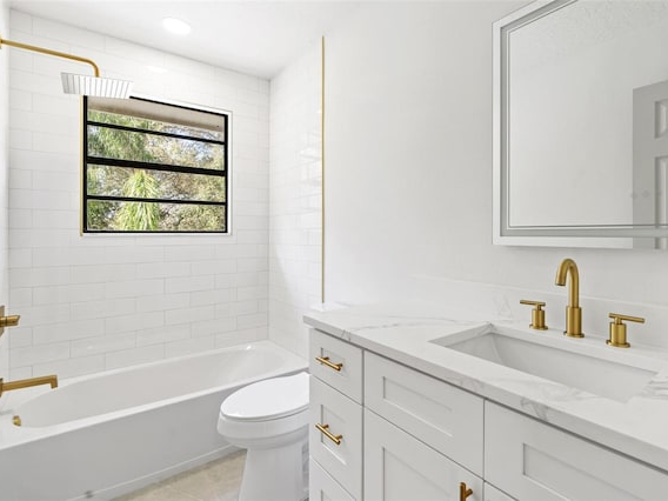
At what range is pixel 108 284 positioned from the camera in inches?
100

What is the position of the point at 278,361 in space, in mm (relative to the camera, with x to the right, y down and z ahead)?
(-401, 807, 2736)

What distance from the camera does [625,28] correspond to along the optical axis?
1.01 metres

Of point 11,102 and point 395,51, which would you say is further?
point 11,102

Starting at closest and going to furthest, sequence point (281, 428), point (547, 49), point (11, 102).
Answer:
point (547, 49)
point (281, 428)
point (11, 102)

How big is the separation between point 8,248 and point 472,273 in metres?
2.52

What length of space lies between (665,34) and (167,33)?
2.58 meters

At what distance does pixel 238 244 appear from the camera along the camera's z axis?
3.00 meters

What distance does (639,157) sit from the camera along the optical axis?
0.98 metres

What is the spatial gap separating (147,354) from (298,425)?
147 cm

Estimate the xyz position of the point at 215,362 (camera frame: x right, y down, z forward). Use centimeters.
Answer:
(-88, 84, 285)

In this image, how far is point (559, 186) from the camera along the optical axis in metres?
1.16

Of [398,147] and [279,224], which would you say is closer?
[398,147]

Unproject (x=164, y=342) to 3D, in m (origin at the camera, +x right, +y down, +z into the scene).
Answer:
(-1.21, 0.66, 2.73)

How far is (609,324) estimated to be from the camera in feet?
3.37

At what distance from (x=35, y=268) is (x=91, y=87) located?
124 centimetres

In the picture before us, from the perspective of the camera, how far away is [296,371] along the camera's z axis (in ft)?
8.03

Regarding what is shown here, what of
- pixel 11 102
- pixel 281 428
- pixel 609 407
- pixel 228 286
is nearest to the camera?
pixel 609 407

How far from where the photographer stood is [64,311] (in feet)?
7.90

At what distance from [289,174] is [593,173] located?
2.09m

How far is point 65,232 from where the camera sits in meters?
2.40

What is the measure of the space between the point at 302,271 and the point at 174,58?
1.77 meters

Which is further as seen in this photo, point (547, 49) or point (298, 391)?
point (298, 391)
